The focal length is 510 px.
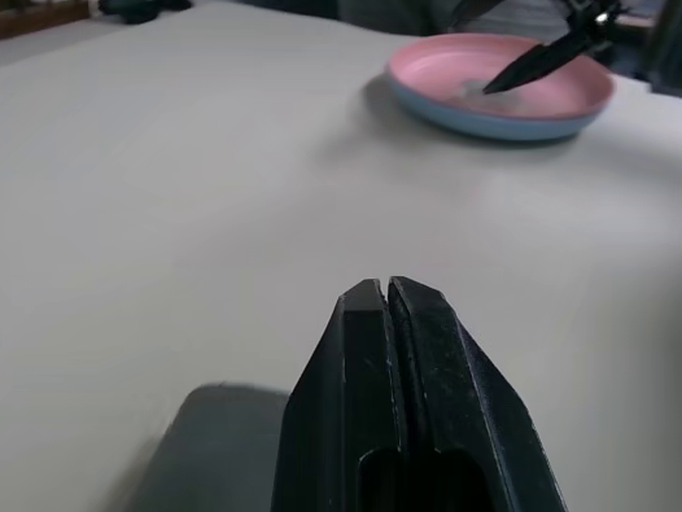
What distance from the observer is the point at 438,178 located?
0.351 meters

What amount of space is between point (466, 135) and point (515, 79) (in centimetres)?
6.7

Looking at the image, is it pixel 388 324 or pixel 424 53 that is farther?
pixel 424 53

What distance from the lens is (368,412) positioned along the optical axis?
2.42 inches

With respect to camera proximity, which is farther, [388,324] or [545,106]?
[545,106]

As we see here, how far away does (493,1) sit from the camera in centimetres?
37.8

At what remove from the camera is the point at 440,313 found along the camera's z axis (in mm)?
77

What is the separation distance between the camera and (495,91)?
430 mm

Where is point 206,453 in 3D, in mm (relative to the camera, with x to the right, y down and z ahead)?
(-39, 58, 150)

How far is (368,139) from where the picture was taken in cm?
38.9

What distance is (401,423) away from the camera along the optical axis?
0.062 m

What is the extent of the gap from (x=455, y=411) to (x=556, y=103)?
443 millimetres

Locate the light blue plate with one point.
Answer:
[533,128]

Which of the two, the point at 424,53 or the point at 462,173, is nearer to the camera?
the point at 462,173

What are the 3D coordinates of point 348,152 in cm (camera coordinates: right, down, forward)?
(0.5, -7.6, 37.3)

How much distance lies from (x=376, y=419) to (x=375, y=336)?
0.048 feet

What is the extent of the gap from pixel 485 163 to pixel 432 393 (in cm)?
32.8

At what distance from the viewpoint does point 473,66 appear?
0.498 metres
